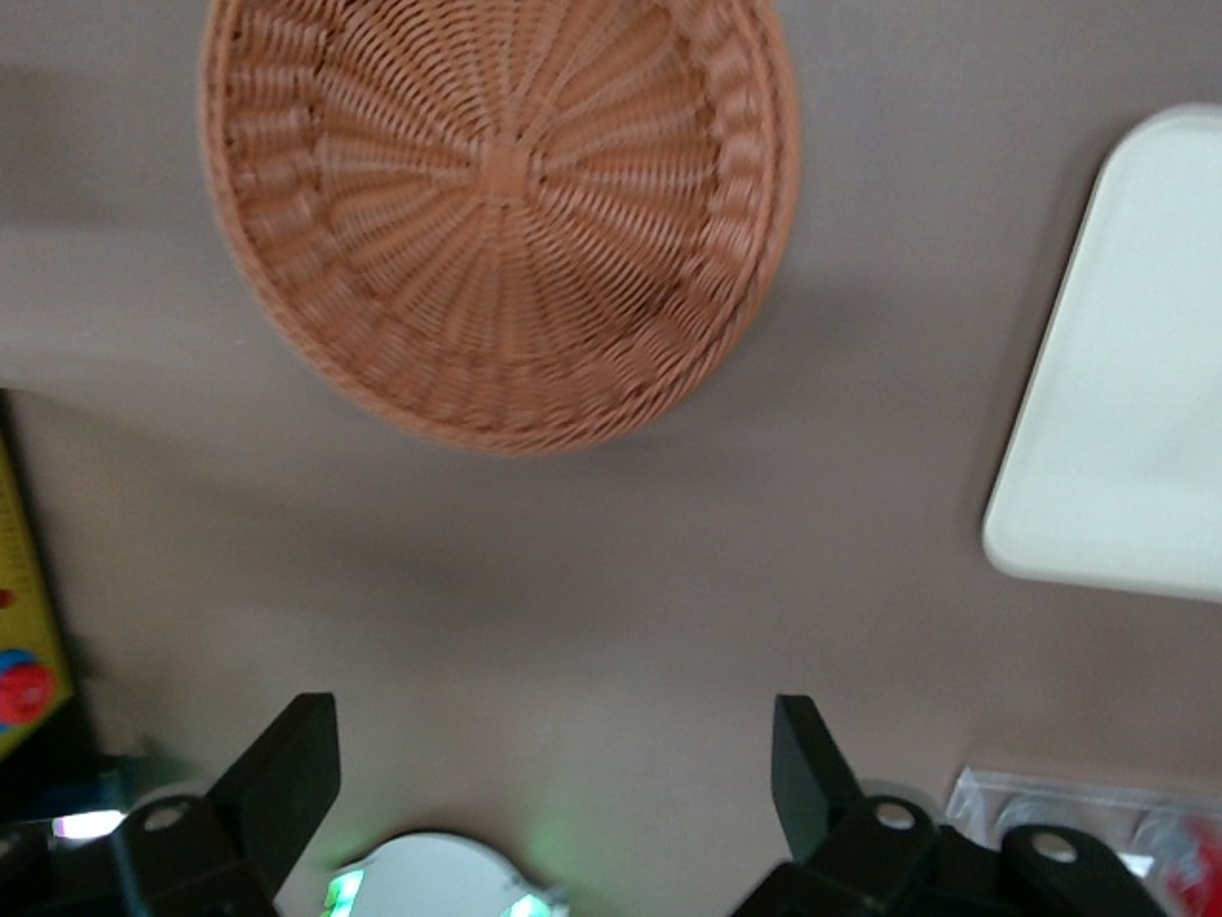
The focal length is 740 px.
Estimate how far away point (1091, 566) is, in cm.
47.5
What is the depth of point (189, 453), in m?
0.50
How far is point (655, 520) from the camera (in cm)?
49.2
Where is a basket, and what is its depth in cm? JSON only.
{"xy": [497, 211], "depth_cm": 40.8}
